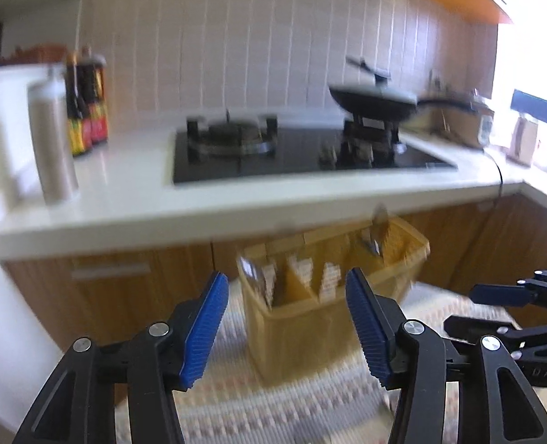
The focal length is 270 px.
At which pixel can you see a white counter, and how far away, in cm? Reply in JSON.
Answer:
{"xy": [199, 199], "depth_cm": 39.2}

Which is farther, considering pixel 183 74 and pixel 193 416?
pixel 183 74

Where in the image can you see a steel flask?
[53,136]

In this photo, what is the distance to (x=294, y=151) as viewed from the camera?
0.613 metres

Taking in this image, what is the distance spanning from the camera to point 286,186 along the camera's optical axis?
44.4cm

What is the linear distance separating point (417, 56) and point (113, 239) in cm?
131.5

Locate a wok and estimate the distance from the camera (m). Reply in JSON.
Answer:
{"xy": [373, 101], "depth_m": 0.622}

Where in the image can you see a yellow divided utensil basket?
[324,296]

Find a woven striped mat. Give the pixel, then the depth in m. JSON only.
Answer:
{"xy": [288, 412], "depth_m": 0.238}

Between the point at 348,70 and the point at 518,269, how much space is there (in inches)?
41.50

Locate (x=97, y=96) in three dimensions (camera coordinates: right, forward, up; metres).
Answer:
(-0.494, 0.580, 0.338)

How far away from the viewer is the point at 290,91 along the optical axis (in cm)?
89.2

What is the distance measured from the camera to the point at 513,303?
0.491ft

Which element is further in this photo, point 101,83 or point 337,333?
point 101,83

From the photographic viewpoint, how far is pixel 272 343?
0.212m

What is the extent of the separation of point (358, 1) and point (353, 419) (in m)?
1.207

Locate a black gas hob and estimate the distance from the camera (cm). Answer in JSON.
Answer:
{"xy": [288, 154], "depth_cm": 58.8}

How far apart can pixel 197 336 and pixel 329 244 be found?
20.8cm

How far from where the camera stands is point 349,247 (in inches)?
11.34

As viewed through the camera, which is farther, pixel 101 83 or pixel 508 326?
pixel 101 83

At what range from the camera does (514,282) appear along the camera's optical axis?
2.510 ft

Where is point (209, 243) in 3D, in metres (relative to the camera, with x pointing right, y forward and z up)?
(-0.099, 0.410, -0.034)

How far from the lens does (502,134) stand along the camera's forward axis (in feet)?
3.650
